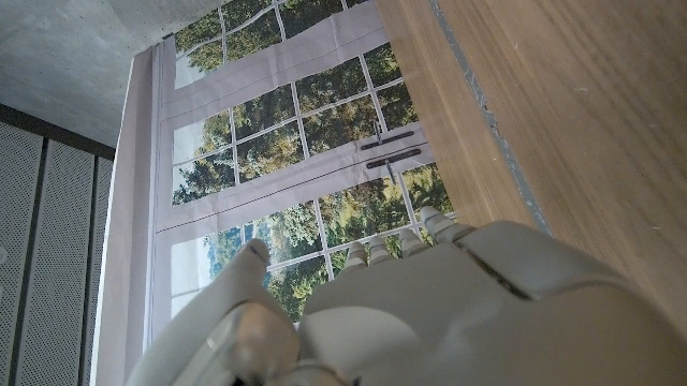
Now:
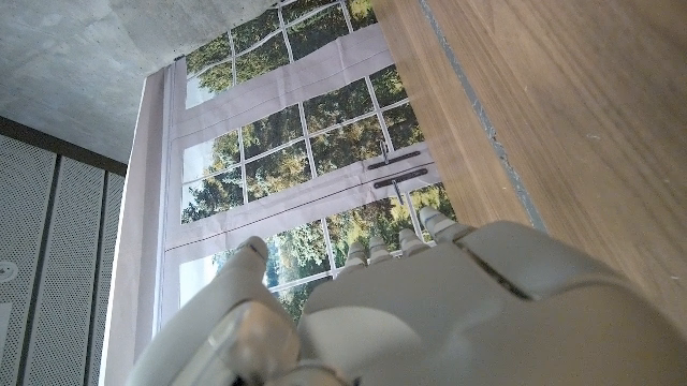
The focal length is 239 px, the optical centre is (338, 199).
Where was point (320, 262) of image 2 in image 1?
[312, 242]
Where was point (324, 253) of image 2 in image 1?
[316, 233]
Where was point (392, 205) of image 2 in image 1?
[384, 185]
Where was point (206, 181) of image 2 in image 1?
[197, 163]
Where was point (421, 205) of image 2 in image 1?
[413, 185]
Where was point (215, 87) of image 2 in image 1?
[205, 66]
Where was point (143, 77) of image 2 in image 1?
[130, 57]
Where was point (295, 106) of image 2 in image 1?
[288, 86]
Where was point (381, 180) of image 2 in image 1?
[374, 161]
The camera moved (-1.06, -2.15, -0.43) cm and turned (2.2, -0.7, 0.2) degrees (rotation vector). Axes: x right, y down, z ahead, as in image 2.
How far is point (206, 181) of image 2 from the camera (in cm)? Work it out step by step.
Same point in image 1: (197, 163)
Lens distortion: small
With the camera's turn undone = (197, 163) rotated by (-2.2, 0.7, -0.2) degrees = (201, 173)
Parallax in y = 173 − 181 = -8 px, too small to triangulate
Depth ≈ 70.5 cm
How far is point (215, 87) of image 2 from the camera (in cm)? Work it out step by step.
Same point in image 1: (205, 66)
Lens distortion: small, but non-square pixels can throw off triangulation
Depth ≈ 82.5 cm
